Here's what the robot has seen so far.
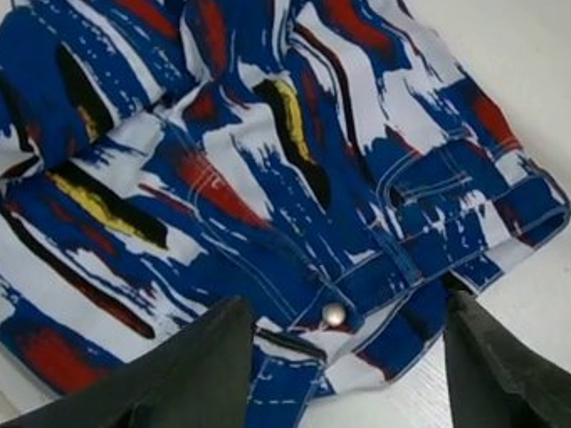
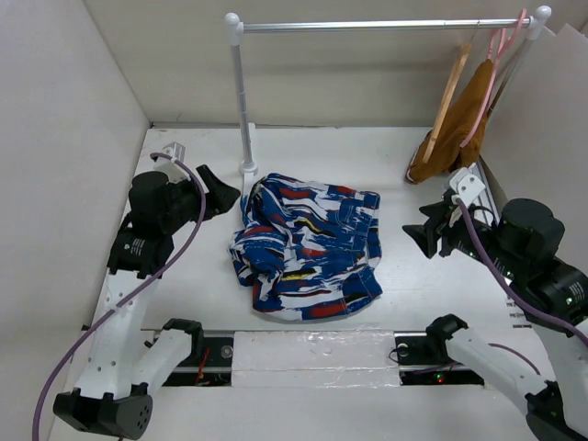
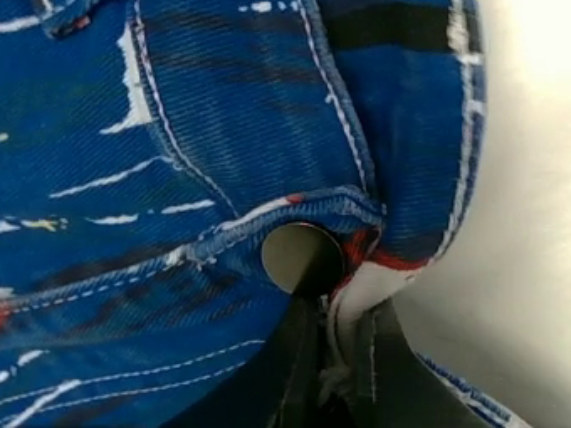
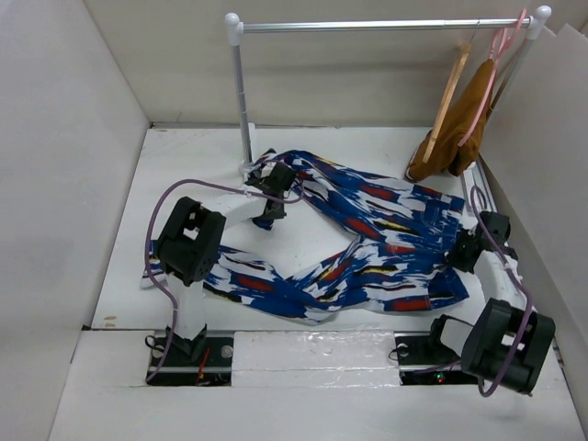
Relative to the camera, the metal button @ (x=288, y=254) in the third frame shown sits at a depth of 0.145 meters.
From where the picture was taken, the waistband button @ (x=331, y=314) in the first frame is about 0.492 meters away.
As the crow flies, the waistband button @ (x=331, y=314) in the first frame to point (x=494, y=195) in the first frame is 0.167 meters.
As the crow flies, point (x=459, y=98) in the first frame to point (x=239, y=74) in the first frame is 0.193 meters.
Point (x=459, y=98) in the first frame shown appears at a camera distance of 0.577 meters.
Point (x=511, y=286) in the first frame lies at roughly 0.517 meters from the camera.
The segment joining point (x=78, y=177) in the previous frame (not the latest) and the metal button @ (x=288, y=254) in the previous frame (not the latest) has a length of 0.052 meters.
